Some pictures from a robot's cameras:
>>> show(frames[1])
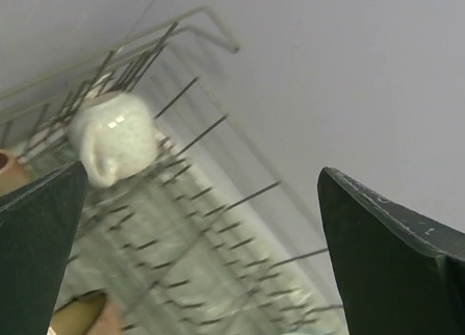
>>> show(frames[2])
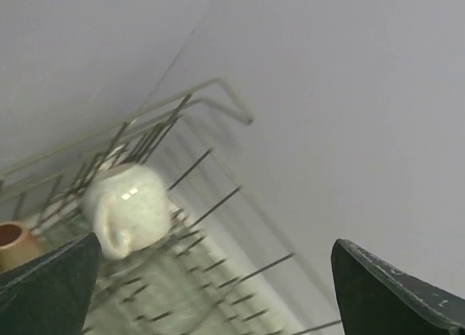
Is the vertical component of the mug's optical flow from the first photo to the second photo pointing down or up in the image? down
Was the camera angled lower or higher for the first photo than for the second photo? lower
